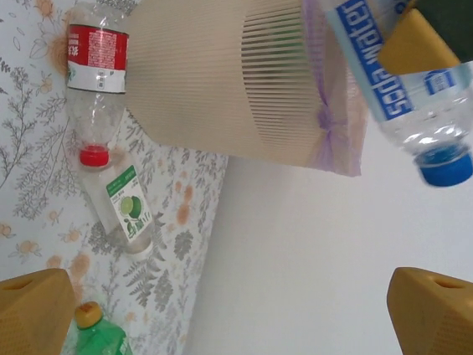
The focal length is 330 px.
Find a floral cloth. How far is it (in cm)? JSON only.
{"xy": [28, 219], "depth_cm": 35.0}
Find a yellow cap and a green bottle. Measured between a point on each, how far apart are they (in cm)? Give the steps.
Yellow cap: at (89, 313), depth ≈ 40.3 cm
Green bottle: at (102, 344), depth ≈ 40.6 cm
Difference across the image ≈ 4.3 cm
Depth difference = 40.6 − 40.3 = 0.3 cm
Total distance = √(difference across the image² + depth difference²) = √(4.3² + 0.3²) = 4.3 cm
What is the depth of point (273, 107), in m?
0.347
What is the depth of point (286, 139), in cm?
37.6
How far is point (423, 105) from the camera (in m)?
0.193
